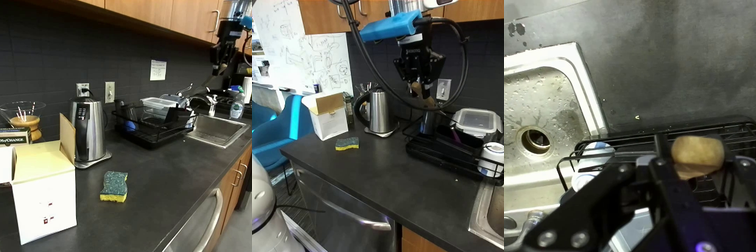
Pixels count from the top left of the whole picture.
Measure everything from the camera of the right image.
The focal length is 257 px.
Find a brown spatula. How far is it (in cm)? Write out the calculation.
Position in the image: (698, 151)
Edges: (694, 135), (704, 175)
Size in the image = sqrt((704 - 694)^2 + (175 - 135)^2) = 41 px
Real size ≈ 2.3 cm
Distance = focal length * real size / size in the image = 257 * 2.3 / 41 = 14.4 cm
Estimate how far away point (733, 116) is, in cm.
52.7
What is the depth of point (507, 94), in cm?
68.2
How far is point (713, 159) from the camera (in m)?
0.137
